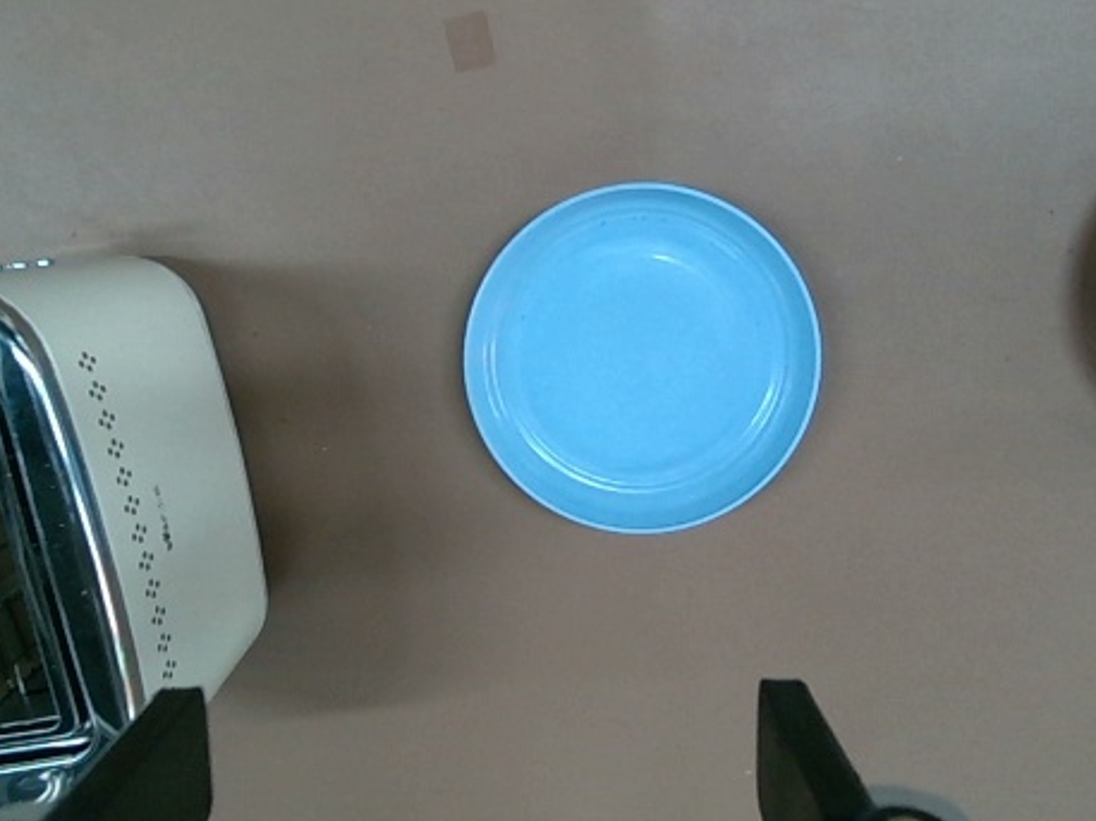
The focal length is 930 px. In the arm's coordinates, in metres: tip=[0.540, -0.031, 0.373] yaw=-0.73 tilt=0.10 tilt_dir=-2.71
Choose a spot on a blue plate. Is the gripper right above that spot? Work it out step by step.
Blue plate: pixel (644, 348)
Where the gripper would land: (555, 345)
Error right in the picture ≈ 0.050 m
Error up in the picture ≈ -0.002 m
Picture right, in the arm's axes = (cos(yaw), sin(yaw)) = (cos(-0.73), sin(-0.73)) = (0.745, -0.667)
Picture up, in the arm's axes = (-sin(yaw), cos(yaw)) = (0.667, 0.745)
Move = error right × picture right + error up × picture up = 0.050 × (0.745, -0.667) + (-0.002) × (0.667, 0.745) = (0.036, -0.035) m
Goal = tip + move = (0.540, -0.031) + (0.036, -0.035) = (0.576, -0.066) m
Distance to move = √(0.036² + (-0.035)²) = 0.050 m
Lined up (within 0.02 m)? 0.050 ≥ 0.02, so no
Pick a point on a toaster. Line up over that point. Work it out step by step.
Toaster: pixel (32, 408)
Where the gripper would land: (555, 345)
Error right in the picture ≈ -0.203 m
Error up in the picture ≈ 0.008 m (as if seen from straight overhead; perspective puts the point's pixel below the landing spot)
Picture right, in the arm's axes = (cos(yaw), sin(yaw)) = (cos(-0.73), sin(-0.73)) = (0.745, -0.667)
Picture up, in the arm's axes = (-sin(yaw), cos(yaw)) = (0.667, 0.745)
Move = error right × picture right + error up × picture up = -0.203 × (0.745, -0.667) + 0.008 × (0.667, 0.745) = (-0.146, 0.141) m
Goal = tip + move = (0.540, -0.031) + (-0.146, 0.141) = (0.394, 0.110) m
Distance to move = √((-0.146)² + 0.141²) = 0.203 m
Lined up before moving (within 0.02 m)? 0.203 ≥ 0.02, so no
